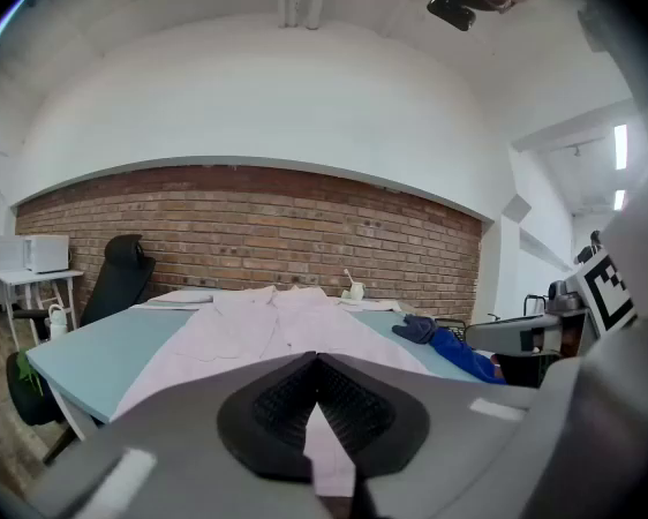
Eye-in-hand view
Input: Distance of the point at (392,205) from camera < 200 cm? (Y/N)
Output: Y
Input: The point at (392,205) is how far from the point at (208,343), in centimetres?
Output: About 111.9 cm
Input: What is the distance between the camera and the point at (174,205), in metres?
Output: About 0.757 m
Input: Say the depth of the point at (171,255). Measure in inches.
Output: About 29.8 in
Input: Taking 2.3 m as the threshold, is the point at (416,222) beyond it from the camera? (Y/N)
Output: N
